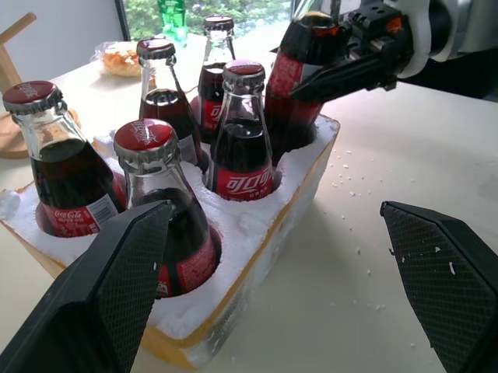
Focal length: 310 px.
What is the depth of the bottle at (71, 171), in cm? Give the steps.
True size ≈ 9.8 cm
Edges: (40, 81), (92, 232)
Size in pixels = √((92 − 40)² + (232 − 81)²) = 160 px
Depth = focal length × true size ÷ size in pixels = 310 × 9.8 ÷ 160 = 19.0 cm
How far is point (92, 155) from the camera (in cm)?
19.8
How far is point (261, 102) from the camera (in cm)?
20.6
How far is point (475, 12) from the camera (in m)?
0.21
